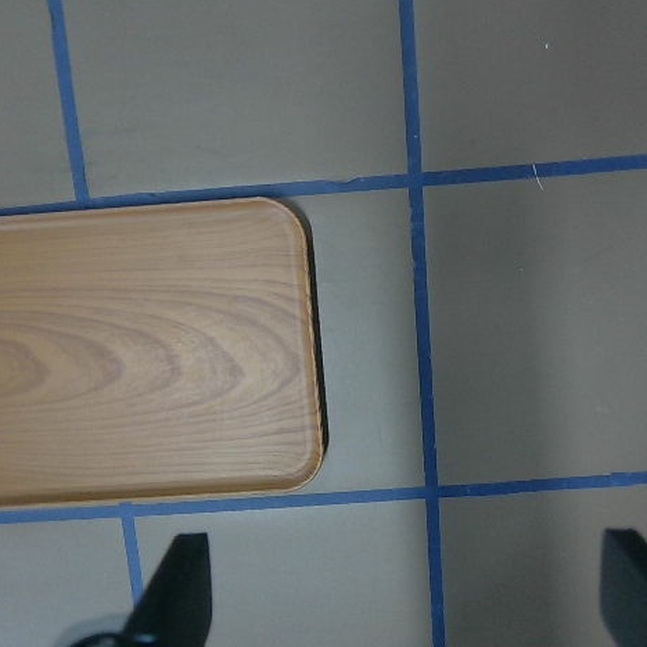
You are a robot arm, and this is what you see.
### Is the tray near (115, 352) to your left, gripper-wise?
yes

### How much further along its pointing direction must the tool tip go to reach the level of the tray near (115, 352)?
328 millimetres

